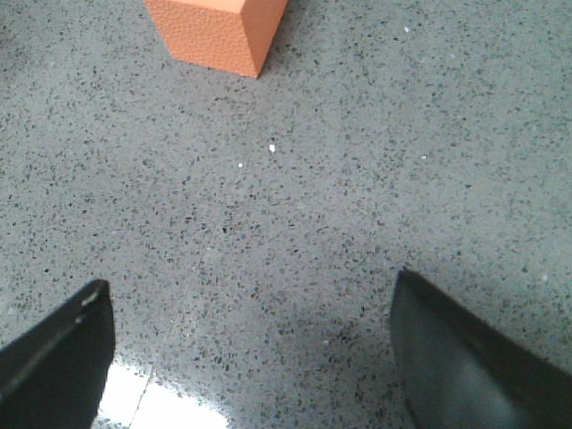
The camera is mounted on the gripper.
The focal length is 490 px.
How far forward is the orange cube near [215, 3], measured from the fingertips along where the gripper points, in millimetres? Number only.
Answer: 173
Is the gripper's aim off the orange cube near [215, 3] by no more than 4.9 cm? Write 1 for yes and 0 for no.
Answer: 0
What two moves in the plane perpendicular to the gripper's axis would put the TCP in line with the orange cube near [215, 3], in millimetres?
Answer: left by 23, up by 66
